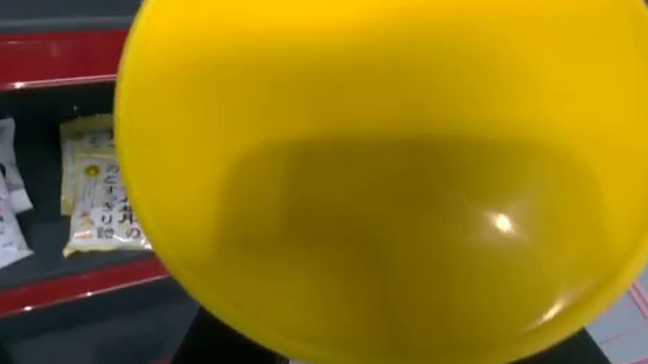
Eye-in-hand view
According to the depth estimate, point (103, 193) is 0.677 m from the camera.
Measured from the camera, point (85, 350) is 0.918 m away.
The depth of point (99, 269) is 0.644 m.
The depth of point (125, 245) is 0.650 m.
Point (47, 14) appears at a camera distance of 0.338 m.
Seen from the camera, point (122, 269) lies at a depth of 0.652 m.
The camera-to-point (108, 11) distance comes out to 0.350 m.
